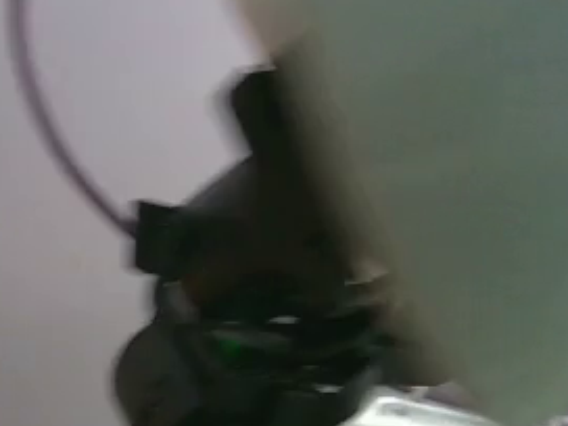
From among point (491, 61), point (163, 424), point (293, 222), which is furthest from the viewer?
point (163, 424)

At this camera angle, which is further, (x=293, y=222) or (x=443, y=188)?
(x=293, y=222)

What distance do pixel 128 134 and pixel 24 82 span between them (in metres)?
0.08

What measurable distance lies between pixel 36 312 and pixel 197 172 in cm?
16.3

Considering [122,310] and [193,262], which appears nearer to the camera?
[193,262]

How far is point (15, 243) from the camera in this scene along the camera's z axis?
60.3 cm

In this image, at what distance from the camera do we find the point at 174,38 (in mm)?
611

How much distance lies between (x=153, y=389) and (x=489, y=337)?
0.641ft

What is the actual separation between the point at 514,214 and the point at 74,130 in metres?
0.51

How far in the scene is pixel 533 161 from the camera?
0.438 ft

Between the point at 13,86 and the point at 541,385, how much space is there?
50.8 cm

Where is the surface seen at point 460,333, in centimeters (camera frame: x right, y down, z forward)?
(3.1, 2.1, 14.1)

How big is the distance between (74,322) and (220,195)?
1.255 ft

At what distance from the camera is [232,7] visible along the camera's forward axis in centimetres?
62.1

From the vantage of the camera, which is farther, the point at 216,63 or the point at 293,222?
the point at 216,63

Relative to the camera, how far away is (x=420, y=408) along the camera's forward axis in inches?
13.66

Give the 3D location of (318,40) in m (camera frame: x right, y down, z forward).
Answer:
(0.005, -0.026, 0.126)

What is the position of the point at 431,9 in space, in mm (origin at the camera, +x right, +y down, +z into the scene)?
(22, -30, 126)

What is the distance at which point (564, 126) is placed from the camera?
0.13m

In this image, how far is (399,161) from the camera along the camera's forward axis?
0.13 metres

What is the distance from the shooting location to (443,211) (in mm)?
135

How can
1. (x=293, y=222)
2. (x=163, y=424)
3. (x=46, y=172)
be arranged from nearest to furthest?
(x=293, y=222), (x=163, y=424), (x=46, y=172)

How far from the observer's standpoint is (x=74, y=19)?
0.58 metres
